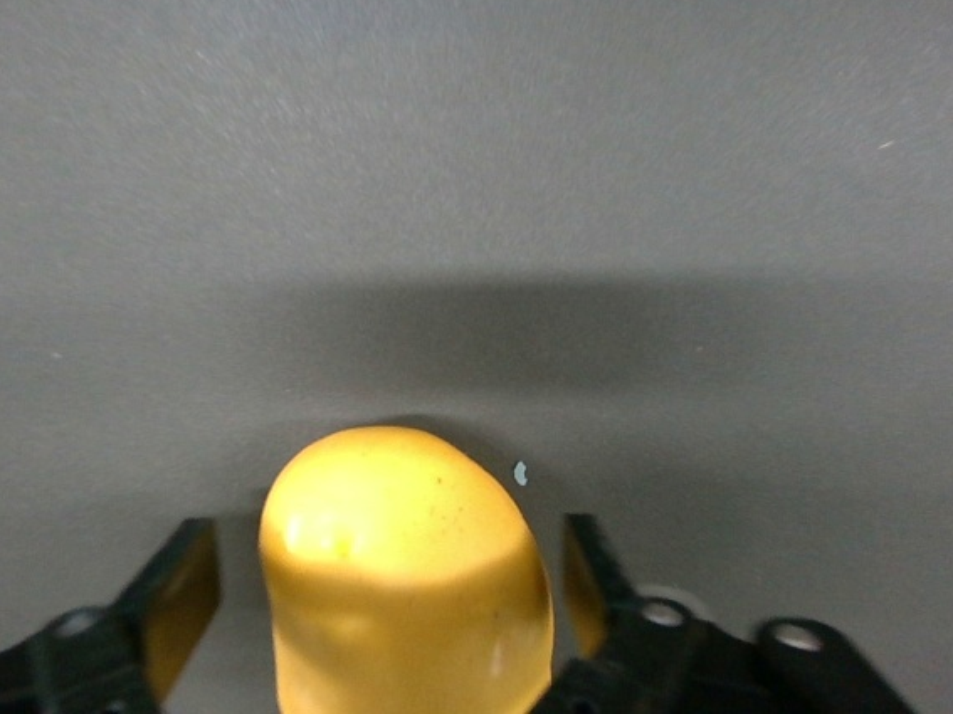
distance, fingertips to the lumpy yellow-orange potato at (x=404, y=572): 3.9 cm
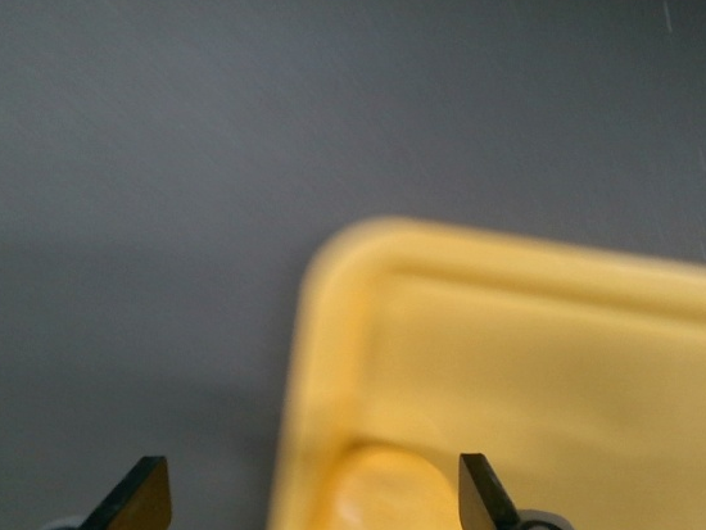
distance, fingertips to the tray at (x=547, y=358): 11.9 cm
